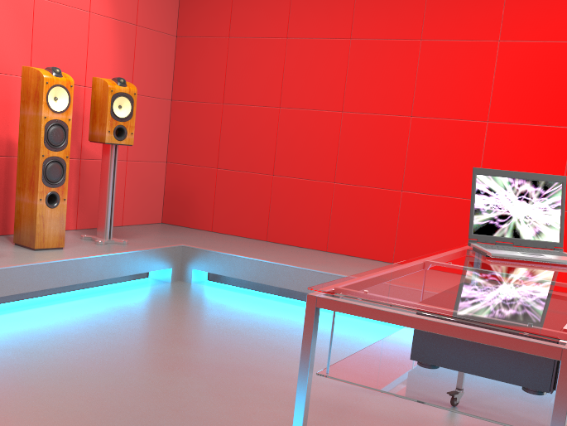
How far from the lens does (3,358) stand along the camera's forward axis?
298 cm

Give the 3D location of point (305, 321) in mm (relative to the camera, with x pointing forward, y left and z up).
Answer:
(1619, -49, -241)

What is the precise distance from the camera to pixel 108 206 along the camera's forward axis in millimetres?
4678

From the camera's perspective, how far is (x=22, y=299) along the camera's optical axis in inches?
157

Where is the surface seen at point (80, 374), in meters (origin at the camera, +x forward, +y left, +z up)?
(2.90, 0.82, -0.65)

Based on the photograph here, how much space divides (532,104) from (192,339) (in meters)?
2.59

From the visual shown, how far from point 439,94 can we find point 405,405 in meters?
2.55

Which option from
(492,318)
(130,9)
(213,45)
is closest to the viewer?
(492,318)

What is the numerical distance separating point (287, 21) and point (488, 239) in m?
3.19

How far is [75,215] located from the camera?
512 centimetres

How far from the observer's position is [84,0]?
494cm

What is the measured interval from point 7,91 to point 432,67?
272 centimetres

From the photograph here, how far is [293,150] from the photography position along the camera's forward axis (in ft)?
17.8

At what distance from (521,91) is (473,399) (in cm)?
342

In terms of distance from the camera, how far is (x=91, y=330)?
11.6 ft

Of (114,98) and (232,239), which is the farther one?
(232,239)

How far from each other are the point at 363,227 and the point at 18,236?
2328 millimetres

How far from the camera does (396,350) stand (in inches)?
77.7

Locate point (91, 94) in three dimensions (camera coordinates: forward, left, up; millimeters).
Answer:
(4691, 1234, 764)

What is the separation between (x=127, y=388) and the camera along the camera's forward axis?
2.80 meters

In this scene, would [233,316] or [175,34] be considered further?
[175,34]

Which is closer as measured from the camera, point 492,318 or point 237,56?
point 492,318

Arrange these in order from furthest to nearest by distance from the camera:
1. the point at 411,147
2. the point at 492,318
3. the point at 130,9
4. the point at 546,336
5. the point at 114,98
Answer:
the point at 130,9
the point at 411,147
the point at 114,98
the point at 492,318
the point at 546,336
